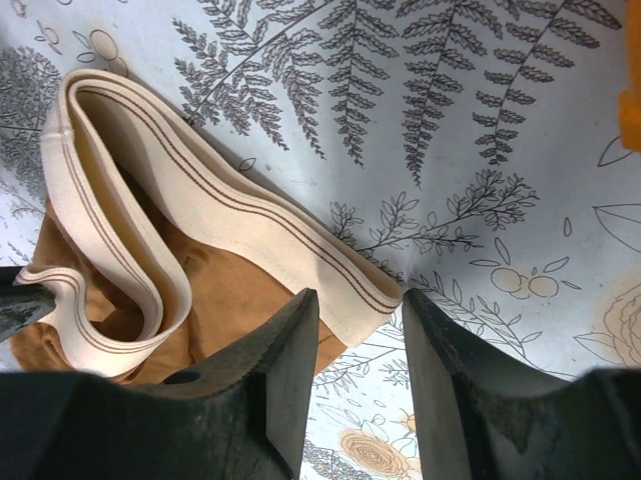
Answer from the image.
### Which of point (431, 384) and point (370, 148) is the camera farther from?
point (370, 148)

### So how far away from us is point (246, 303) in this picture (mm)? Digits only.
184

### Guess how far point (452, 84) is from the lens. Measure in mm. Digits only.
101

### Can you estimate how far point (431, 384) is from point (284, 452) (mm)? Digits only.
34

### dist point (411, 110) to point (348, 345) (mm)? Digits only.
96

